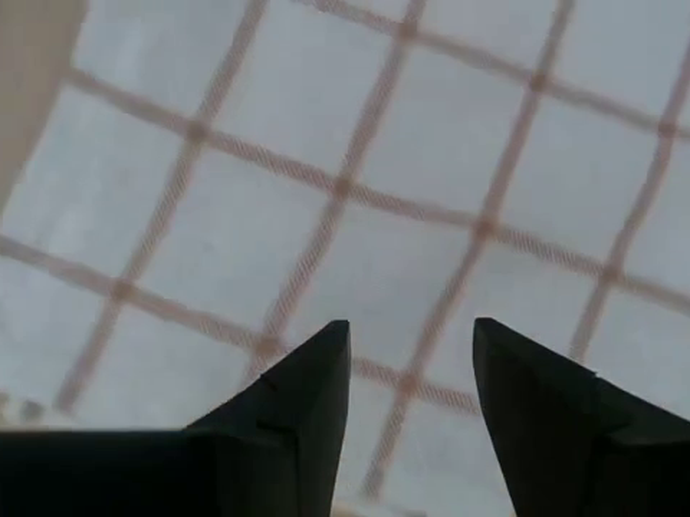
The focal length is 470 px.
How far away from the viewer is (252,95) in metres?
0.180

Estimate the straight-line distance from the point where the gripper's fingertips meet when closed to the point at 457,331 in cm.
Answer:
7.0

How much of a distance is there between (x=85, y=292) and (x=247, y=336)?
0.062 metres

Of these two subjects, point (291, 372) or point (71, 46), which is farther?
point (71, 46)

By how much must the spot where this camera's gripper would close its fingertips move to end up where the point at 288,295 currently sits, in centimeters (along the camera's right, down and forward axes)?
(-3.8, -0.7, 6.7)

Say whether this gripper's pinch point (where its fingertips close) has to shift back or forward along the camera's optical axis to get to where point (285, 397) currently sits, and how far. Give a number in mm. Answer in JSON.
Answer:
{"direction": "back", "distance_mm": 41}

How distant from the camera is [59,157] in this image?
0.179m

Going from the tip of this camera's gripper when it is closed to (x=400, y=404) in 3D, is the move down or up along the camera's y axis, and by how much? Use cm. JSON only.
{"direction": "down", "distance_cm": 3.4}

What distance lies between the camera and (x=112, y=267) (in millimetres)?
177

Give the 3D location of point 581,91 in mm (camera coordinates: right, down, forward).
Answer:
(93, -66, 177)

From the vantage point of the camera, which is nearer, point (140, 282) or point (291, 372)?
point (291, 372)

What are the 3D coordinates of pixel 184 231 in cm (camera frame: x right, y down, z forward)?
(-5.9, -1.0, 17.8)

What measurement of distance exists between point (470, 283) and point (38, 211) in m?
0.163

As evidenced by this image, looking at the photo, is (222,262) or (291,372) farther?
(222,262)

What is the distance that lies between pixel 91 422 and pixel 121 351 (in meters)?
0.028

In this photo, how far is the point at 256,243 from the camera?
0.177 metres

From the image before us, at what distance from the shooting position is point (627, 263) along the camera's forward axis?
17.3cm

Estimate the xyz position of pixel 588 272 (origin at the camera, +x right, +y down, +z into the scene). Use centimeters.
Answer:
(9.4, 0.5, 17.3)

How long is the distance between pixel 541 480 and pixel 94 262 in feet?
0.545

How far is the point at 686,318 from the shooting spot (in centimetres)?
17.2

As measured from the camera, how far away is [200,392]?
0.175 meters

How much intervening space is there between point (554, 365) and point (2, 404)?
19.1cm

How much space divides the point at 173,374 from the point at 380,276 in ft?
0.278

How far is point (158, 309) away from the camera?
176 millimetres

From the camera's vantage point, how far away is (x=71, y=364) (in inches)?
6.92
